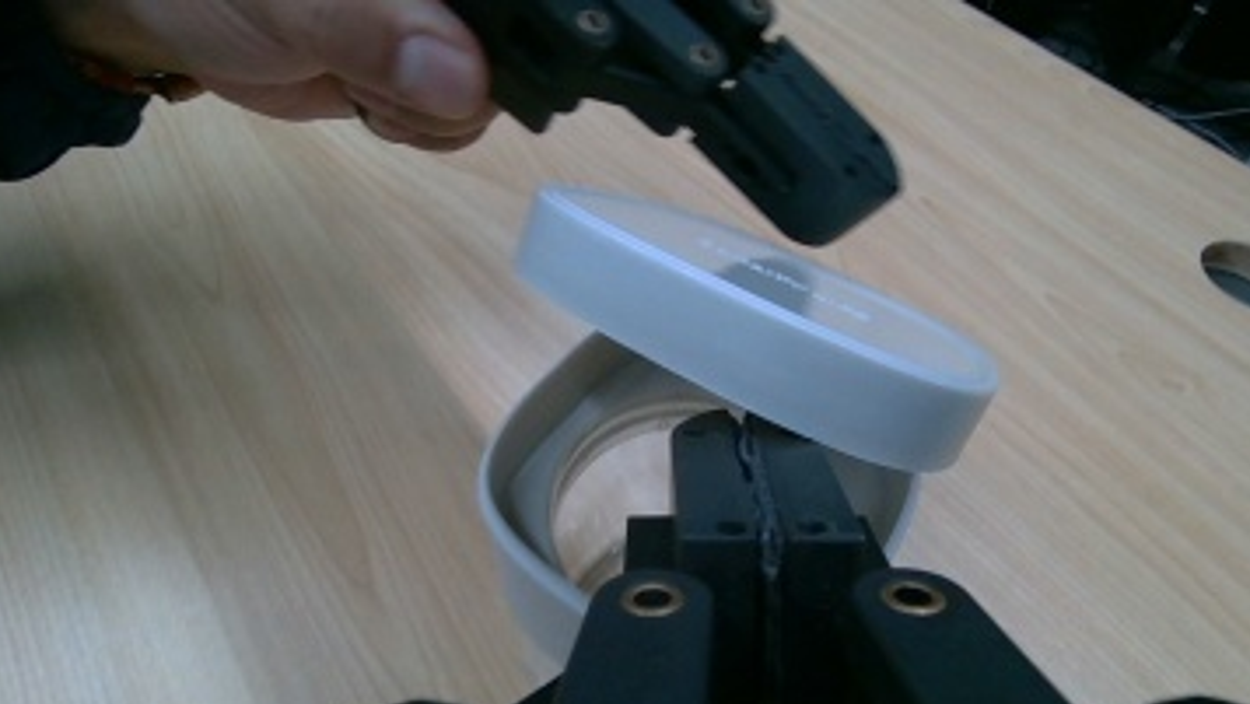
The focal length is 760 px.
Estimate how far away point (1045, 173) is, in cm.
39.0
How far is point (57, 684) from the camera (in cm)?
20.7
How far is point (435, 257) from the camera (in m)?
0.315
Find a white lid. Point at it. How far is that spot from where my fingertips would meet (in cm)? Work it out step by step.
Where the fingertips would meet: pixel (734, 464), depth ~ 11.2 cm
White lid: pixel (803, 344), depth ~ 9.1 cm
Ahead = object depth - fingertip depth = 9.1 - 11.2 = -2.1 cm
Right of the fingertips ~ 0.7 cm
Down from the fingertips ~ -1.5 cm
Distance = sqrt(ahead**2 + right**2 + down**2) = sqrt((-2.1)**2 + 0.7**2 + (-1.5)**2) = 2.7 cm
